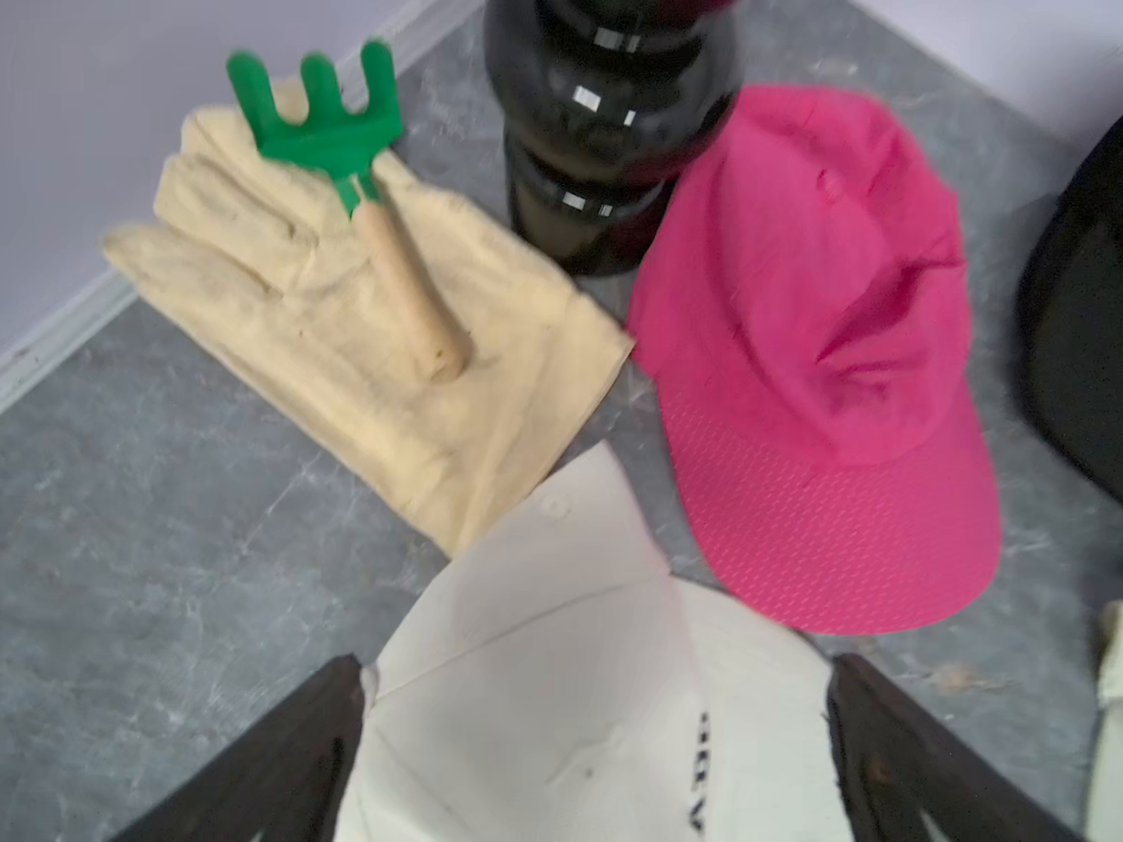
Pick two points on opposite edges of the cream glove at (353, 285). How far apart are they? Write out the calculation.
Physical size ≈ 24.6 cm
Opposite edges: (181, 139), (557, 459)
Size in pixels = √((557 - 181)² + (459 - 139)²) = 494 px
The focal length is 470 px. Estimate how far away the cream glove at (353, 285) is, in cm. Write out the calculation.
Distance from the camera = focal length · physical size / size in pixels = 470 · 24.6 / 494 = 23.4 cm
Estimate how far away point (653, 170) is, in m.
0.19
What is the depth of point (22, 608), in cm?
18.9
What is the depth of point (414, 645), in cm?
18.7
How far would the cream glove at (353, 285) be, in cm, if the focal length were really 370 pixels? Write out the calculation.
Distance from the camera = focal length · physical size / size in pixels = 370 · 24.6 / 494 = 18.4 cm
